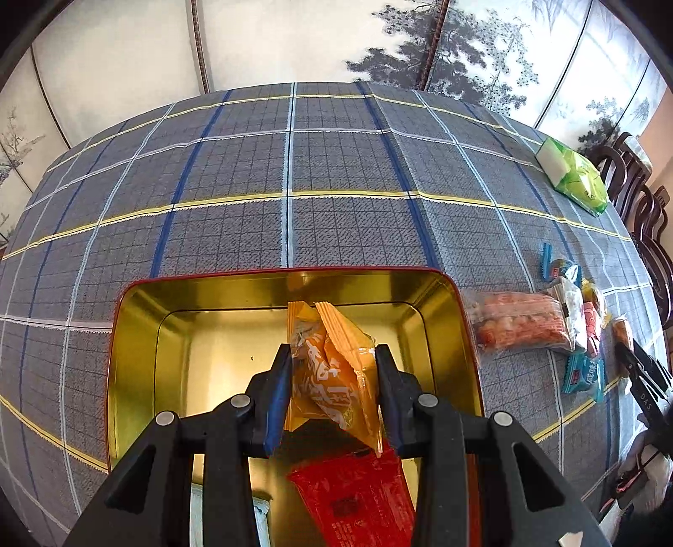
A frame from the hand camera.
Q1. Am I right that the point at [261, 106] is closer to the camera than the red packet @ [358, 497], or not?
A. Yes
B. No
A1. B

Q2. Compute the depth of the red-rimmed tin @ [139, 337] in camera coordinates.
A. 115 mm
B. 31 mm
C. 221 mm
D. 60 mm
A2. A

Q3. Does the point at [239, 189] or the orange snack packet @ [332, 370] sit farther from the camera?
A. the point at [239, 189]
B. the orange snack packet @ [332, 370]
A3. A

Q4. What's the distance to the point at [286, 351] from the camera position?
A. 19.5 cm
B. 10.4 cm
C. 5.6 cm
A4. B

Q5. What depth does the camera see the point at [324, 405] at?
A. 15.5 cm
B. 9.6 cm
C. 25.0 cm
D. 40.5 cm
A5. B

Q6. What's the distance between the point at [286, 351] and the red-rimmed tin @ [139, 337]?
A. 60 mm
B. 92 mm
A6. B

